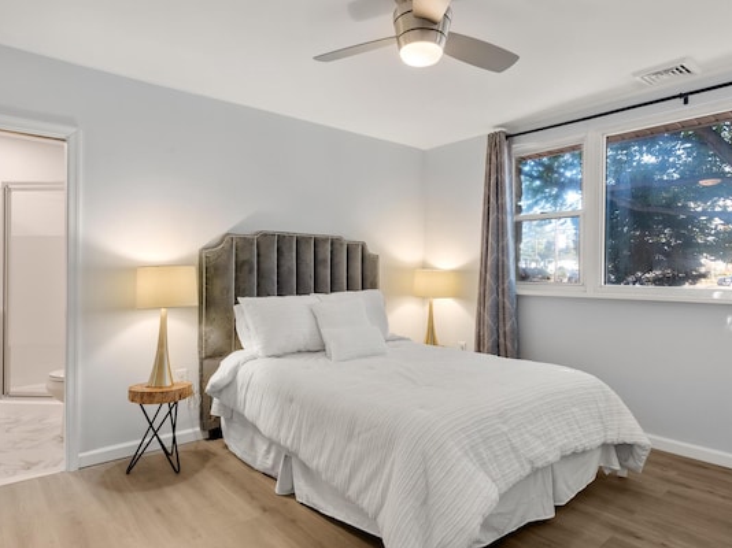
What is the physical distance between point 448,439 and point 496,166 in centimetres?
295

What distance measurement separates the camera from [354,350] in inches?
127

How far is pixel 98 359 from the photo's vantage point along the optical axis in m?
3.11

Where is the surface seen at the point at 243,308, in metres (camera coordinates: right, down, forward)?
(-0.87, 0.25, 3.36)

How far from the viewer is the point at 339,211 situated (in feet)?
14.4

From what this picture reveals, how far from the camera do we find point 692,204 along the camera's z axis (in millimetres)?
3312

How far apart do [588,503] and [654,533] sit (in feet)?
1.13

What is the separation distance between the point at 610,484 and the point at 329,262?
260 centimetres

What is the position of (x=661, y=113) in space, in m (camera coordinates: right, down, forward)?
(2.13, -1.16, 3.36)

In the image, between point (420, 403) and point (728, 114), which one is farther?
point (728, 114)

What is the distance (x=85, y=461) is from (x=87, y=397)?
0.39 meters

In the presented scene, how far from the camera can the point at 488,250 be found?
4258mm

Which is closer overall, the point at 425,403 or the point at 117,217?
the point at 425,403

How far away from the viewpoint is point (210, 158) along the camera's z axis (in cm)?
357

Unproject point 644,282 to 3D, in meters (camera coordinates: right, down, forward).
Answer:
(2.10, 0.07, 3.54)

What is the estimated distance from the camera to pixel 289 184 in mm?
4039

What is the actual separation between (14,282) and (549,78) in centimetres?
497

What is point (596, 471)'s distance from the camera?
2849mm

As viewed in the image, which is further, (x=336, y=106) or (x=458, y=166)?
(x=458, y=166)

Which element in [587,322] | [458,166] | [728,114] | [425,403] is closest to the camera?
[425,403]

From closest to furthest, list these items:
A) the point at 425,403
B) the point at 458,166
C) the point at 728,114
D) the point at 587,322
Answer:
the point at 425,403, the point at 728,114, the point at 587,322, the point at 458,166

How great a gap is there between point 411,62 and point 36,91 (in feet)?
7.72

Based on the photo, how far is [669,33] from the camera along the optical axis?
257cm
